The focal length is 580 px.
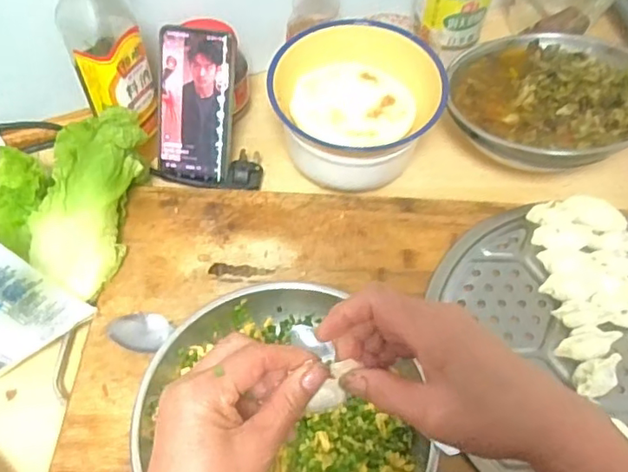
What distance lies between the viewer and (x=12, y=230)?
1.732 feet

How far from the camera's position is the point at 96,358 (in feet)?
1.650

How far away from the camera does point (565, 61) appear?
2.276ft

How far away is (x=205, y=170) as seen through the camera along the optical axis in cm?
63.1

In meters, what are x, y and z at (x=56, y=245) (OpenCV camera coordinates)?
(-0.229, 0.009, 0.520)

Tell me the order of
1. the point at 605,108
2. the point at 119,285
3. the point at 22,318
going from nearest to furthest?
the point at 22,318
the point at 119,285
the point at 605,108

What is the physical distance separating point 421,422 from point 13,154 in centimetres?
47.5

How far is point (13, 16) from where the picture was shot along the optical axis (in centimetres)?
56.6

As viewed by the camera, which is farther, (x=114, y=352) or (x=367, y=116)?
(x=367, y=116)

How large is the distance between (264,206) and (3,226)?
0.792 ft

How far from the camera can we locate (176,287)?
1.784 feet

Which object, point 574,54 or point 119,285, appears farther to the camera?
point 574,54

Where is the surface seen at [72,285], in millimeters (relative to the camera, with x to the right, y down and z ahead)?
(-211, 44, 512)

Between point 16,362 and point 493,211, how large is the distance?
0.464 m

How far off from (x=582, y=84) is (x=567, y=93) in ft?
0.087

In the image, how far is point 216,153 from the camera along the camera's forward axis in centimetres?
62.7

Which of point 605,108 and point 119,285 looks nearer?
point 119,285

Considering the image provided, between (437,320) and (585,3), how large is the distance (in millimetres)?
596

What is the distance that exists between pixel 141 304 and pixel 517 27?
628 millimetres

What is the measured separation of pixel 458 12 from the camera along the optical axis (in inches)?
27.16

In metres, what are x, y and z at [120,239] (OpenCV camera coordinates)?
(-0.187, 0.003, 0.565)

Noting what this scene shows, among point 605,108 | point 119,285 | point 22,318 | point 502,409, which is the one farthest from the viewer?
point 605,108

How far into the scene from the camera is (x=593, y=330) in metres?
0.500
